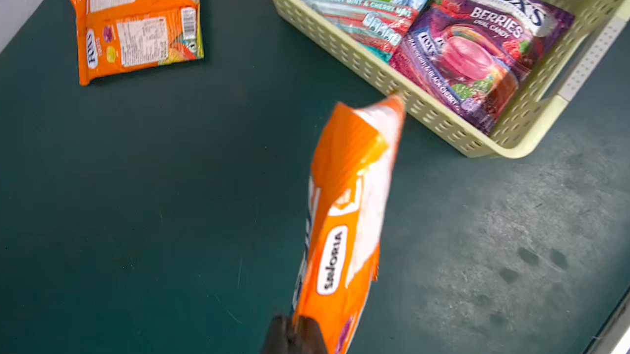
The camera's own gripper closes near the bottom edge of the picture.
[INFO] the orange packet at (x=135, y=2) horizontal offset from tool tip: 176 mm left
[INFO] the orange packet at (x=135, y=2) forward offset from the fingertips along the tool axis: 331 mm
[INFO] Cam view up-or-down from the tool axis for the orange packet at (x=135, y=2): up
